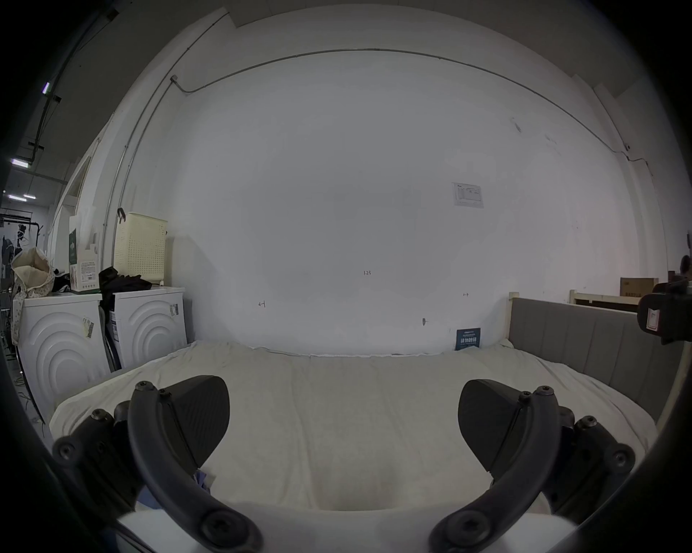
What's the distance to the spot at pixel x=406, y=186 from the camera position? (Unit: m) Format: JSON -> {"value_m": 1.125}
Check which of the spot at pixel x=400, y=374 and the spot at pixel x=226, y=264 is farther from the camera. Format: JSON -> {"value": "spot at pixel x=226, y=264"}
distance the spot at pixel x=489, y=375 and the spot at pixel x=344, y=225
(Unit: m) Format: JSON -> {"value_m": 1.059}
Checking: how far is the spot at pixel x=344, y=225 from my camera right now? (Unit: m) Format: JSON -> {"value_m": 1.149}
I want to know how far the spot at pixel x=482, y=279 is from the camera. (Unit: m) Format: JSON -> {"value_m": 1.095}
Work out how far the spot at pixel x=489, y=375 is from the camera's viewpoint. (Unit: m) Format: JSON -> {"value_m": 0.670}
